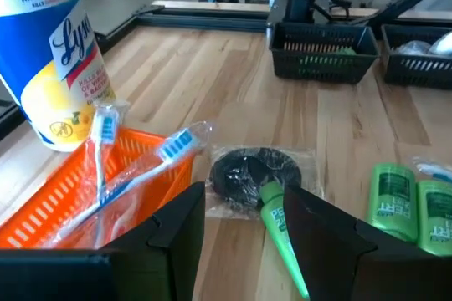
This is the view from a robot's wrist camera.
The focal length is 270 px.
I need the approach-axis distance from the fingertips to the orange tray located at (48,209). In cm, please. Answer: Approximately 10.8 centimetres.
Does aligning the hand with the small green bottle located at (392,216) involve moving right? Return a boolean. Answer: True
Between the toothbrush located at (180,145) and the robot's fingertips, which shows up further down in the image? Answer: The robot's fingertips.
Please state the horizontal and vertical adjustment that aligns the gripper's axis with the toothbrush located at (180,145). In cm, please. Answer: 4.6 centimetres left, then 2.2 centimetres down.
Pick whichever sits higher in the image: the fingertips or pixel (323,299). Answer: The fingertips.
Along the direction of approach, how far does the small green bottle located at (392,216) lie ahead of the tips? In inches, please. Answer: Approximately 4.1 inches.
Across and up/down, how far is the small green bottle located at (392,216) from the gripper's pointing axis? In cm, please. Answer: 13.9 centimetres right, then 7.7 centimetres down.
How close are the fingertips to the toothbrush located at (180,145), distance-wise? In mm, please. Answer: Approximately 142 millimetres.
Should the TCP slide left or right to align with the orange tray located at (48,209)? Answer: Left.
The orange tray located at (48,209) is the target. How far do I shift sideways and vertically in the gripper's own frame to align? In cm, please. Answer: 16.2 centimetres left, then 7.2 centimetres down.
